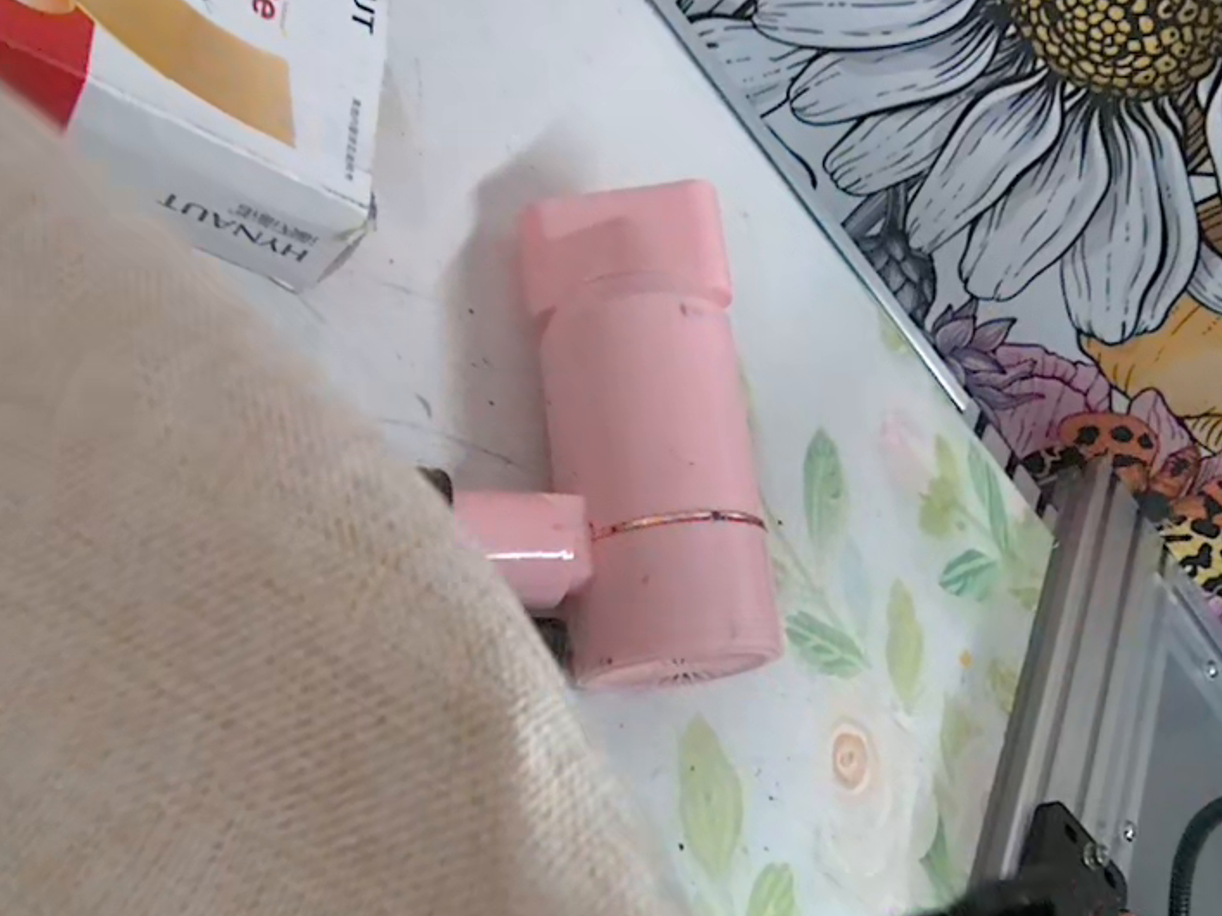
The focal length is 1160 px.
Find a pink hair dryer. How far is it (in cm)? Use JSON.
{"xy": [642, 547], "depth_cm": 34.9}
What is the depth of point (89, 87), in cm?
28.1
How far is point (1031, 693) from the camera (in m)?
0.579
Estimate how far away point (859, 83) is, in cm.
57.9
